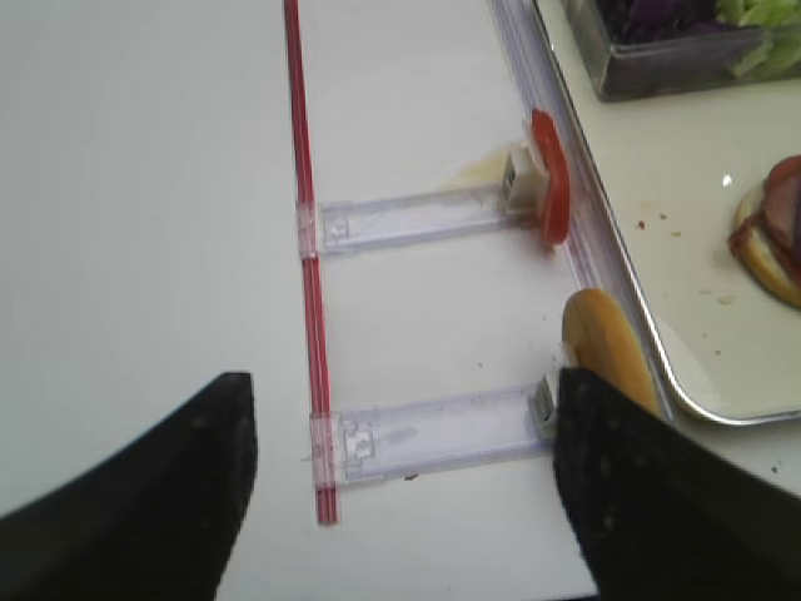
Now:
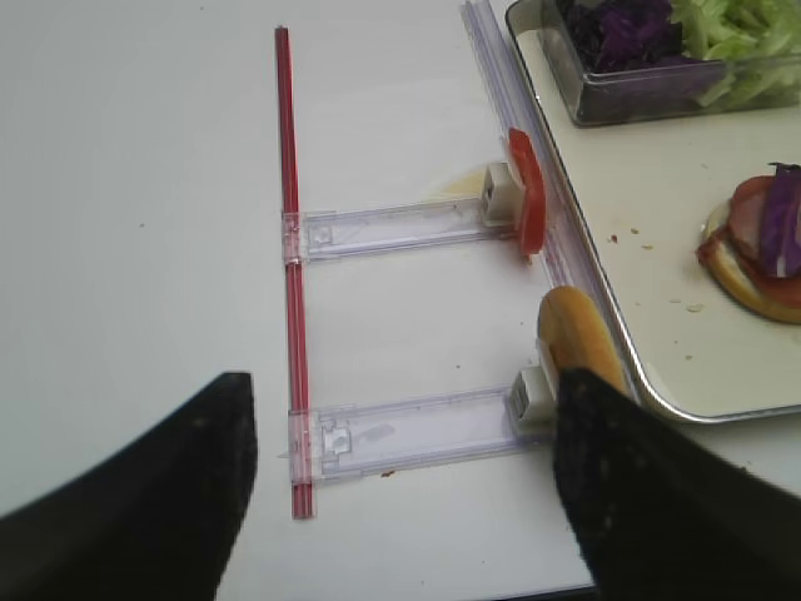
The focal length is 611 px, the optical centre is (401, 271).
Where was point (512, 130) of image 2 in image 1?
[535, 112]
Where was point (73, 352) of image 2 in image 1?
[93, 355]
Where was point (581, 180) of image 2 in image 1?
[606, 161]
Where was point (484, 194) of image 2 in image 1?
[506, 180]
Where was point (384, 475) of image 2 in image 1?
[408, 478]
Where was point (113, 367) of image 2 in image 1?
[133, 370]
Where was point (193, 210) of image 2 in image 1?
[205, 203]
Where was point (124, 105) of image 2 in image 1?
[129, 90]
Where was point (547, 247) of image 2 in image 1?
[571, 236]
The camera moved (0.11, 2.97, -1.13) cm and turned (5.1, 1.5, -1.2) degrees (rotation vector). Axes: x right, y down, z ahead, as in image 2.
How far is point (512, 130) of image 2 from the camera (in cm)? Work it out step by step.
Same point in image 1: (535, 112)
Lens distortion: small
With the camera's turn undone = (535, 112) rotated by (-5.1, -1.5, 1.2) degrees = (519, 172)
Parallax in y = 172 − 130 = 42 px
Pixels from centre = 172 − 271 = -99 px
Depth = (focal length × move down − pixels from centre × move ahead) / parallax = (611 × 2.97 − (-99) × (-1.13)) / 42 = (1814.67 − 111.87) / 42 = 1702.8 / 42 = 40.5 cm
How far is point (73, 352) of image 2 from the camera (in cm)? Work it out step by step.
Same point in image 1: (93, 355)
Lens distortion: small
With the camera's turn undone = (93, 355) rotated by (-5.1, -1.5, 1.2) degrees = (65, 406)
Parallax in y = 406 − 352 = 54 px
Pixels from centre = 406 − 271 = 135 px
Depth = (focal length × move down − pixels from centre × move ahead) / parallax = (611 × 2.97 − 135 × (-1.13)) / 54 = (1814.67 − (-152.55)) / 54 = 1967.22 / 54 = 36.4 cm
